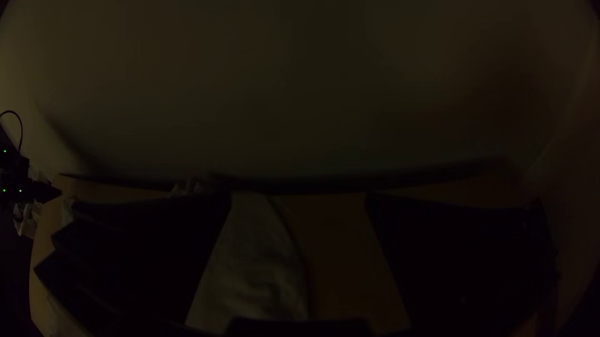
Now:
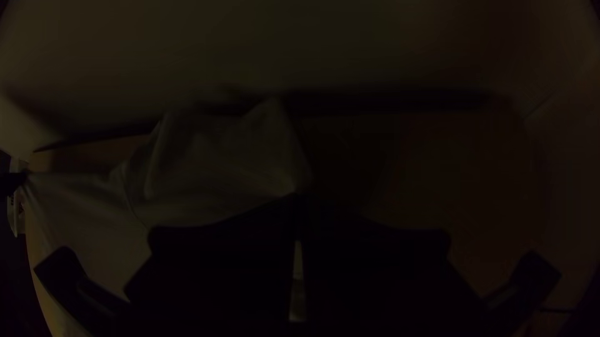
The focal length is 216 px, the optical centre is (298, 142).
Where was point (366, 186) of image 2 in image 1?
[357, 243]
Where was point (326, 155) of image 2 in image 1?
[328, 221]
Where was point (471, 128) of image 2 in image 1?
[452, 194]
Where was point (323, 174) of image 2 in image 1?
[325, 234]
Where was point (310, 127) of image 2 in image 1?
[318, 200]
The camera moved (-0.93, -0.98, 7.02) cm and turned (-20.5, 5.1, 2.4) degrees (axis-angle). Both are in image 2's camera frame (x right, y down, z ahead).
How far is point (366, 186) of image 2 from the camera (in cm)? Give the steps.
In image 1: (357, 243)
Lens distortion: too large to triangulate
Depth ~ 17.1 cm
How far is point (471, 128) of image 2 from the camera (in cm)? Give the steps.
In image 1: (452, 194)
Lens distortion: too large to triangulate
Depth ~ 18.3 cm
